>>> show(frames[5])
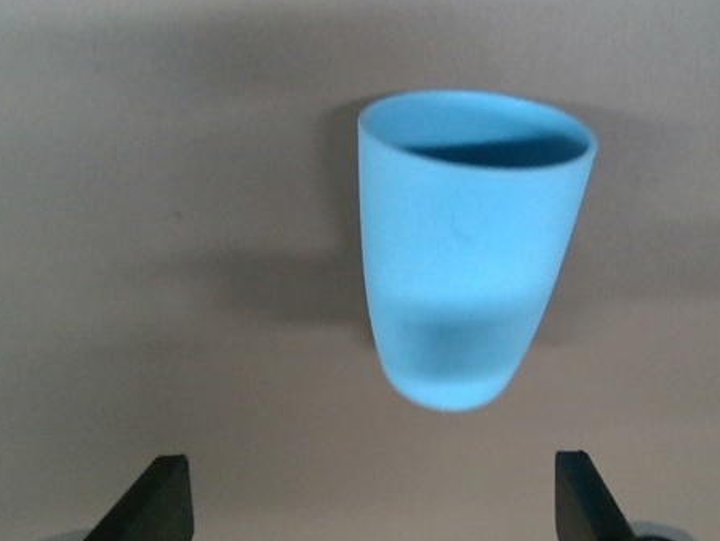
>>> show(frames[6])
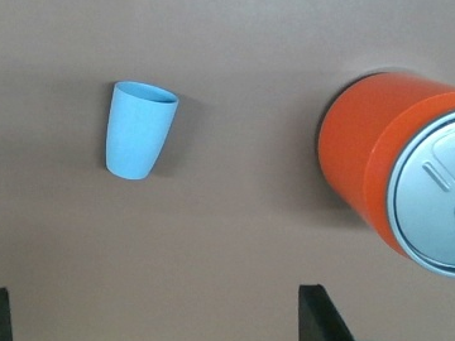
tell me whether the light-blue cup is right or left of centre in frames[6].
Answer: left
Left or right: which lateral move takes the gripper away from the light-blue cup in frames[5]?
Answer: left
